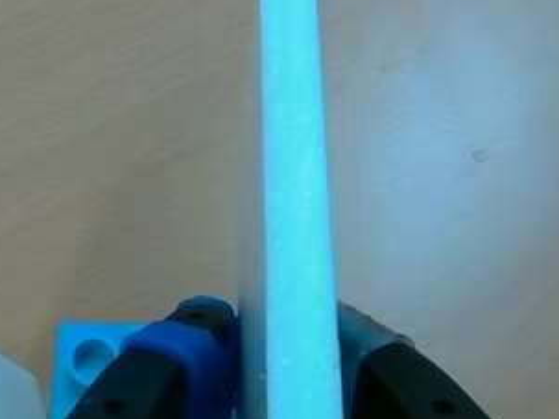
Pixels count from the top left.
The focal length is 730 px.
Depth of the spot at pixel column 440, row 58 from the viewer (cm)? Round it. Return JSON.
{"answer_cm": 21}
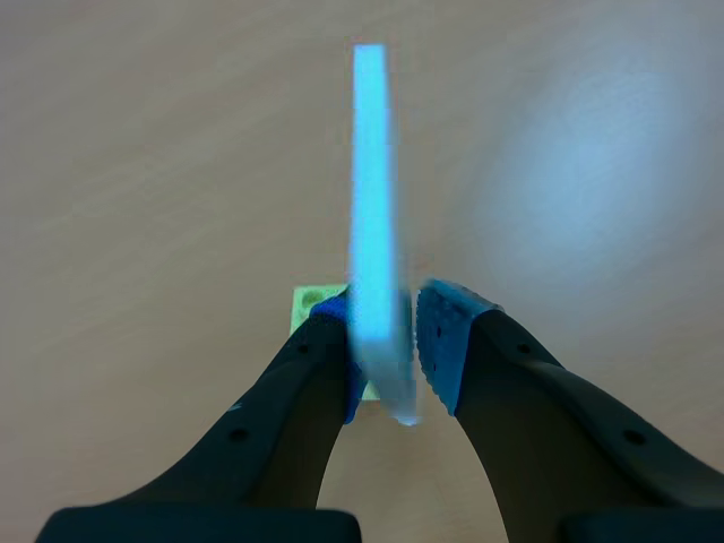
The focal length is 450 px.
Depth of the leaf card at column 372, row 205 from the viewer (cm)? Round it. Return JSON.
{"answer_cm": 8}
